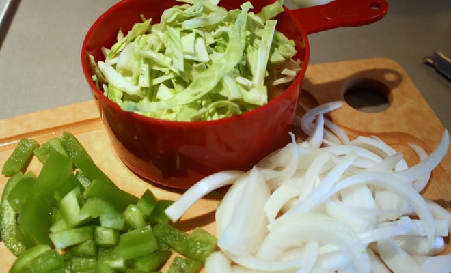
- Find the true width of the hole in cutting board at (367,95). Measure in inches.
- Probably around 1.1in.
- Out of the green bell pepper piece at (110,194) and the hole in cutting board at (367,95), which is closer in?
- The green bell pepper piece is the nearer one.
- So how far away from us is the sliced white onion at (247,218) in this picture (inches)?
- Depth: 12.4in.
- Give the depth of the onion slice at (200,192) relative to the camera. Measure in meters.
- Around 0.322m.
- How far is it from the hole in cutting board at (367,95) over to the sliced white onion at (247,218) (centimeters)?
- Around 14.7cm, point to point.
